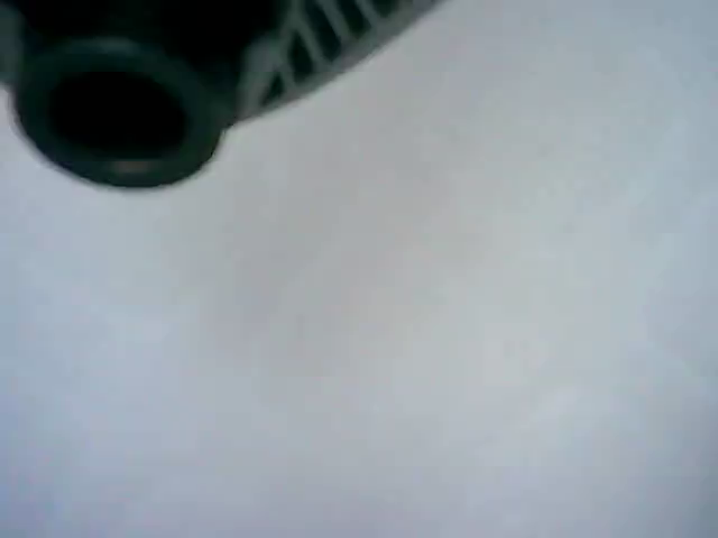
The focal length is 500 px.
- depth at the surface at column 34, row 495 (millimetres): 221
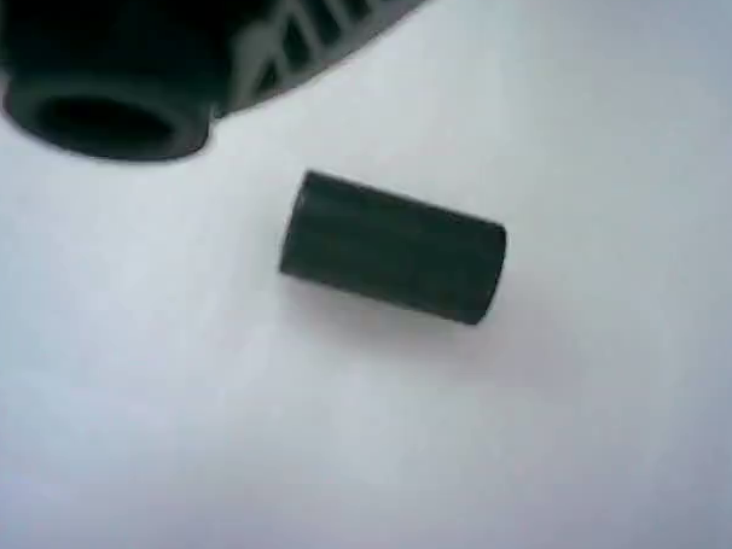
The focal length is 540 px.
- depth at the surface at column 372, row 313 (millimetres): 222
